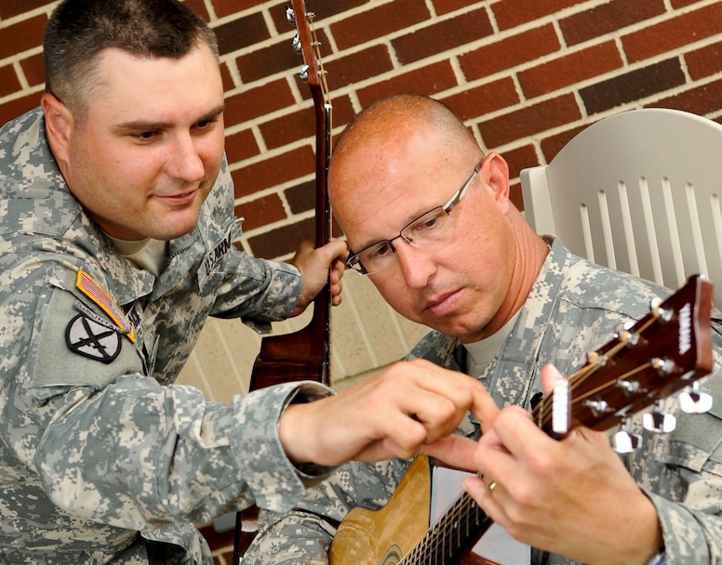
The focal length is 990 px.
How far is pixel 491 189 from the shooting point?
1736 mm

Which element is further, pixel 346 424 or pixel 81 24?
pixel 81 24

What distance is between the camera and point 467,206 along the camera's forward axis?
1651 millimetres

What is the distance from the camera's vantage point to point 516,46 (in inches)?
104

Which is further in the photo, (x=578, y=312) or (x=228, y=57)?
(x=228, y=57)

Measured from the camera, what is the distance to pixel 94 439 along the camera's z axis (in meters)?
1.25

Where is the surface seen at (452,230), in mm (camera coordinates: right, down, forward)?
(151, -85, 1624)

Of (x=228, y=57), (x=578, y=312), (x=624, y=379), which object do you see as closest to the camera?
(x=624, y=379)

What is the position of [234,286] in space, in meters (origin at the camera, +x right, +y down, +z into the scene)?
(-0.29, 0.01, 2.24)

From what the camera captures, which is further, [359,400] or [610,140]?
[610,140]

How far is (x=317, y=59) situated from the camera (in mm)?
2344

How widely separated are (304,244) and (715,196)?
1059 millimetres

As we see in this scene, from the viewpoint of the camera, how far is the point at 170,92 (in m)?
1.58

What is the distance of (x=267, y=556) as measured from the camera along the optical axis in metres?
1.82

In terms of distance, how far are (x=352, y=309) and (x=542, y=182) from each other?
2.89 feet

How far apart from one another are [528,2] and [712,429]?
1620mm

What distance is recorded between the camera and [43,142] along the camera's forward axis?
1.70 m

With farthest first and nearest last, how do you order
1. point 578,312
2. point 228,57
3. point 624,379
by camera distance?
1. point 228,57
2. point 578,312
3. point 624,379

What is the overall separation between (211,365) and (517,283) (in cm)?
144

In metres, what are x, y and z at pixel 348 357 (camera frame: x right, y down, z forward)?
(-0.04, 0.22, 2.88)

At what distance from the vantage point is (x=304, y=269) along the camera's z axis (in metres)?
2.30

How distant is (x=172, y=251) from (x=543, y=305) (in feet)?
2.45

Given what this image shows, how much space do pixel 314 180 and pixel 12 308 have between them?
1.46 m
